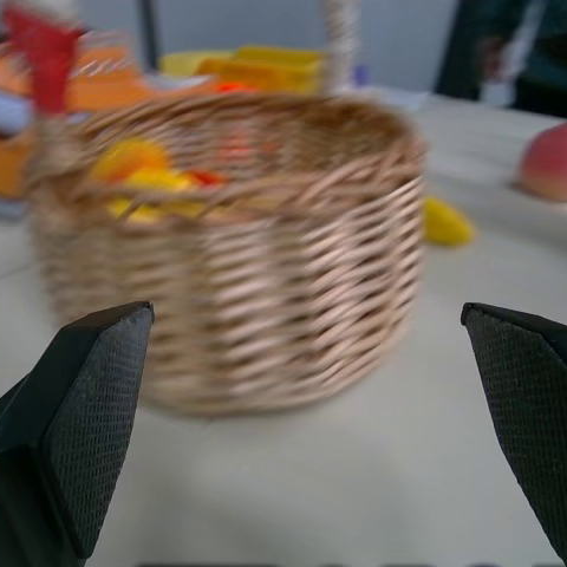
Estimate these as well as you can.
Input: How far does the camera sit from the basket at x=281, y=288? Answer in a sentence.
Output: Seen from the camera, the basket at x=281, y=288 lies at a depth of 0.178 m.
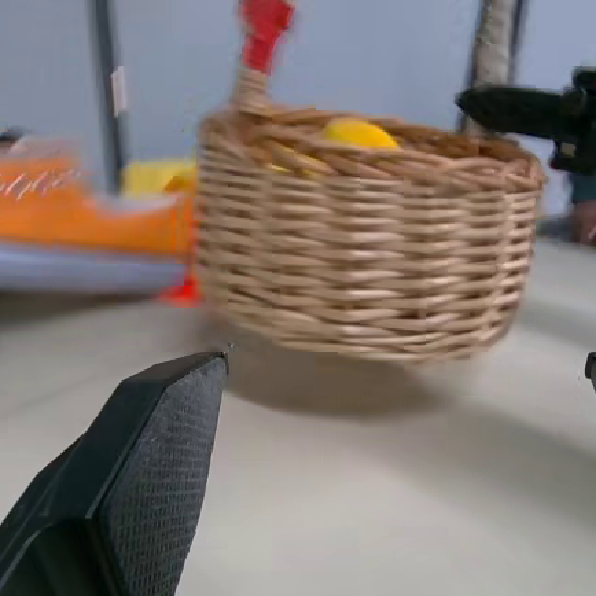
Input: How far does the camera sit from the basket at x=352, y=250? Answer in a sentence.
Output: Seen from the camera, the basket at x=352, y=250 lies at a depth of 0.243 m.
